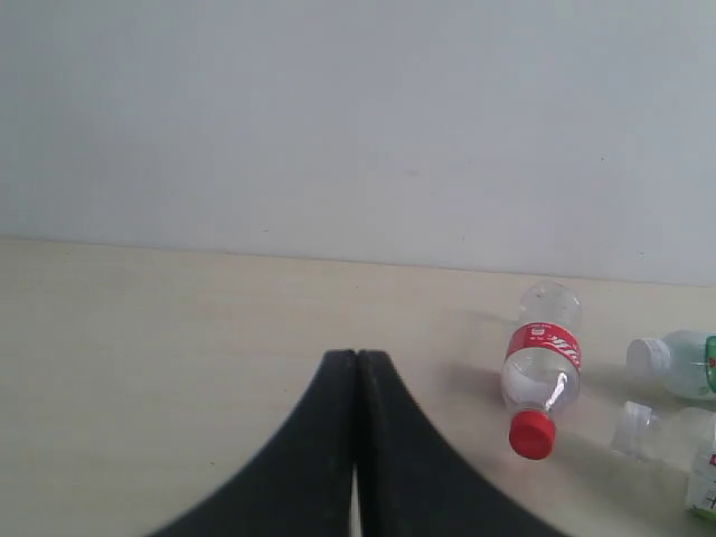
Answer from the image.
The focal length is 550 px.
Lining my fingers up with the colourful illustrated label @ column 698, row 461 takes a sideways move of 10 inches right.
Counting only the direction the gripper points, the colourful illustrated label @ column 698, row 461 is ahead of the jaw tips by 10 inches.
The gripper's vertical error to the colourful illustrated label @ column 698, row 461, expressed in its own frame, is 9 inches down.
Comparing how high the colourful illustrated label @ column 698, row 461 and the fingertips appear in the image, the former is lower.
